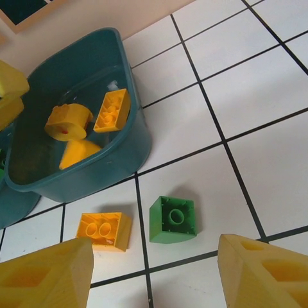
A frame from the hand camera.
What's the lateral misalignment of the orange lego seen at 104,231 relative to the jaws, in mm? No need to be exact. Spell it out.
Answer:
left: forty-four millimetres
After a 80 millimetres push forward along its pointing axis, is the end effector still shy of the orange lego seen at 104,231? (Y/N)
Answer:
Y
